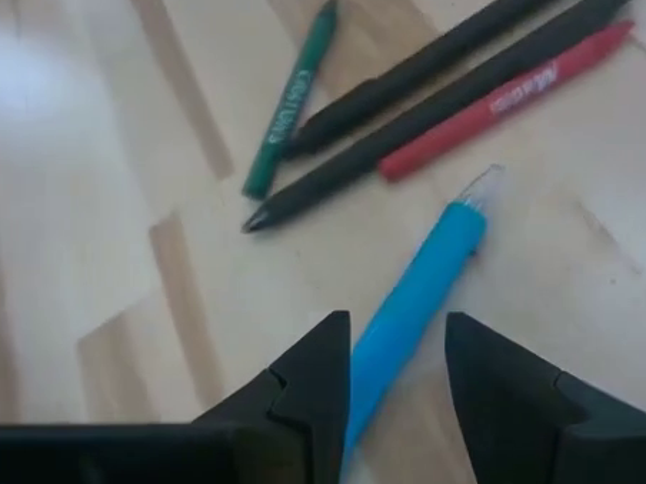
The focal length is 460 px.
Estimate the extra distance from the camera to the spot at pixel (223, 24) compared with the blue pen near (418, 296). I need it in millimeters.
About 86 mm.
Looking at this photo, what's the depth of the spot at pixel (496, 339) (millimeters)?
About 87 mm.
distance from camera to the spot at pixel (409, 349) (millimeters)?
About 128 mm.
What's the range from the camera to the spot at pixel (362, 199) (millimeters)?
About 155 mm.
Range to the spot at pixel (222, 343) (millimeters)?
About 159 mm.
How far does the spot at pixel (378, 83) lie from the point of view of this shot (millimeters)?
About 162 mm.
